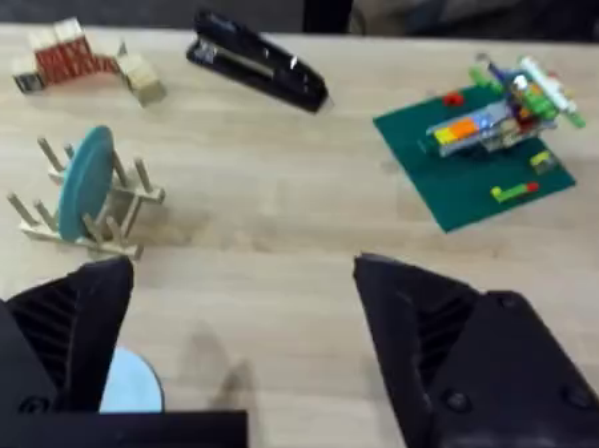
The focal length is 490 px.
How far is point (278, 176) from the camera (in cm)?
53.3
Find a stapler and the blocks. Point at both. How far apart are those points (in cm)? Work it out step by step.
Stapler: at (260, 60), depth ≈ 56.2 cm
Blocks: at (81, 60), depth ≈ 58.5 cm
Difference in the image plane ≈ 21.4 cm
Depth difference = 58.5 - 56.2 = 2.3 cm
Straight-line distance = √(difference in the image plane² + depth difference²) = √(21.4² + 2.3²) = 21.5 cm
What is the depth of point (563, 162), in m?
0.532
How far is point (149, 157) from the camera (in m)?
0.548
